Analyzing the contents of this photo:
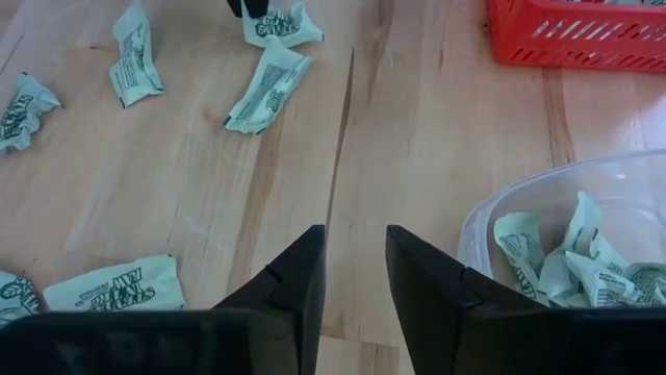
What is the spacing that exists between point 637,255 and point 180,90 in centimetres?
26.4

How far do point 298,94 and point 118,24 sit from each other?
0.12 meters

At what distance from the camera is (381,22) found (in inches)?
8.66

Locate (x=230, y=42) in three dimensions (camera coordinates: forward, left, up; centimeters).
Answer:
(21.3, 6.3, 9.0)

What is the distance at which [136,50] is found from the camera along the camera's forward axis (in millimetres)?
199

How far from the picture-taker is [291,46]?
0.679 feet

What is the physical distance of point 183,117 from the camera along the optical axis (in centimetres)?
19.6

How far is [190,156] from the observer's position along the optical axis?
188 millimetres

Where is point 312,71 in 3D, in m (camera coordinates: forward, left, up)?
(0.207, 0.011, 0.070)

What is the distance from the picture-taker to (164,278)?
16.3cm

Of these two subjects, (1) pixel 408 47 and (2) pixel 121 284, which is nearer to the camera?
(2) pixel 121 284

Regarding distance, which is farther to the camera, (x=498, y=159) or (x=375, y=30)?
(x=375, y=30)

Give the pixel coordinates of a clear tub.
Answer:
(572,240)

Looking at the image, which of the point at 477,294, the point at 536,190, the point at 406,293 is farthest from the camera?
the point at 536,190

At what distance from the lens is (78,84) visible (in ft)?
0.66

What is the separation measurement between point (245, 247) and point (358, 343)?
0.07m

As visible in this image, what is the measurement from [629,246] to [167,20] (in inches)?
11.71

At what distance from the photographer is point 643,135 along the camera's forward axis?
195mm
